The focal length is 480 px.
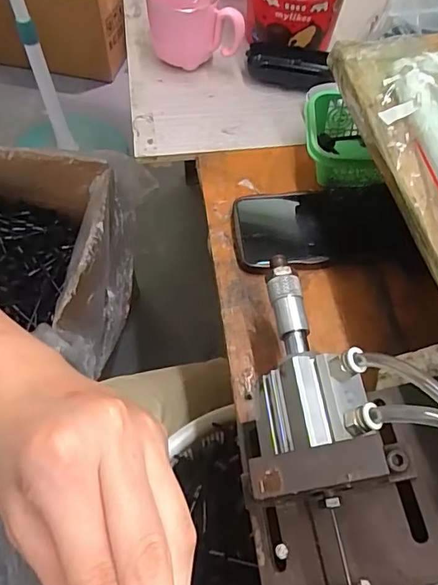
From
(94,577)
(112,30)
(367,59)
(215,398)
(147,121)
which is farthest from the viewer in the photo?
(112,30)

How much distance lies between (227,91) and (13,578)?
1.563ft

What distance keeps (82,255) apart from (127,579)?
61.8 cm

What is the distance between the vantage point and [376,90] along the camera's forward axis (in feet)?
1.114

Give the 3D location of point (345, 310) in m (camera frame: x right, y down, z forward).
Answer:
(0.109, 0.015, 0.413)

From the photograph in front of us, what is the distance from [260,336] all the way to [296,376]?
111 millimetres

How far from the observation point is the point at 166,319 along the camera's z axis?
3.515ft

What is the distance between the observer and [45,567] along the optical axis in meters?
0.188

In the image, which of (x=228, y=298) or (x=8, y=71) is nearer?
(x=228, y=298)

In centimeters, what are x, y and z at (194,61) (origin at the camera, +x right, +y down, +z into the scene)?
(-2.9, -27.2, 54.3)

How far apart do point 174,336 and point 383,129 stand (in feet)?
2.616

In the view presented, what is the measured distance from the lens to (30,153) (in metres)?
0.830

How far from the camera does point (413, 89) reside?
32.5cm

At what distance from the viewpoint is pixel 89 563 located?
6.69 inches

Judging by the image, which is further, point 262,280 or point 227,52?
point 227,52

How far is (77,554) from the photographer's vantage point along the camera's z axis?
0.171 meters

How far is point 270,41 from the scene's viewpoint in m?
0.537

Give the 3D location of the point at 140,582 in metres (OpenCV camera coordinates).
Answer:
(-0.025, 0.092, 0.167)

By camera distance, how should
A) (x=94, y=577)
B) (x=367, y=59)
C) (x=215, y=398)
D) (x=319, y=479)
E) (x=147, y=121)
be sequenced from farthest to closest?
1. (x=215, y=398)
2. (x=147, y=121)
3. (x=367, y=59)
4. (x=319, y=479)
5. (x=94, y=577)

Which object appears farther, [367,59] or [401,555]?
[367,59]

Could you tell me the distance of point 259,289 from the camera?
0.414 metres

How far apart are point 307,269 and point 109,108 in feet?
4.264

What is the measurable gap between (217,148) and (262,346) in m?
0.223
